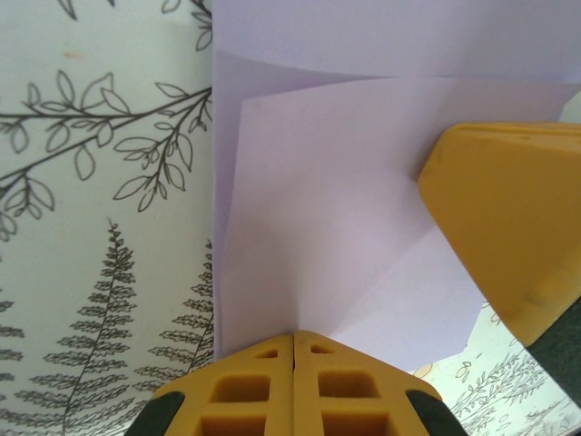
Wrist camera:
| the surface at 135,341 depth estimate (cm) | 7.4 |
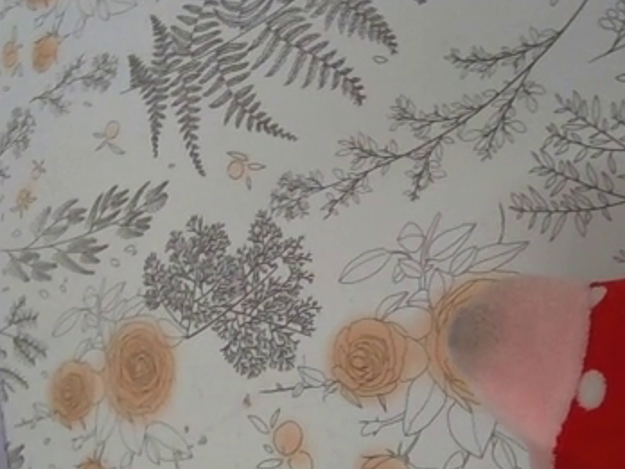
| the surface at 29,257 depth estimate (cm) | 33.4 |
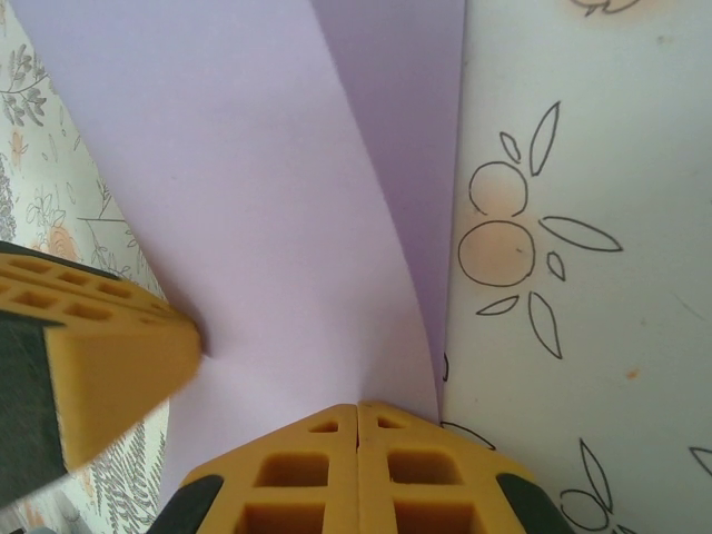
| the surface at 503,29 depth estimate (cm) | 6.4 |
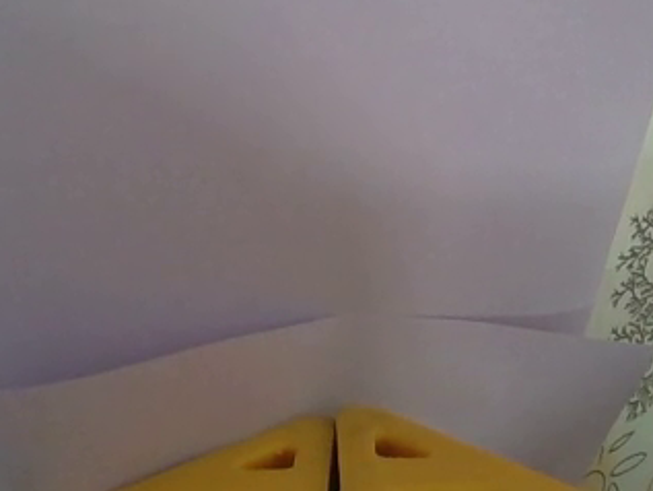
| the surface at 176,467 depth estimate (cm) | 8.0 |
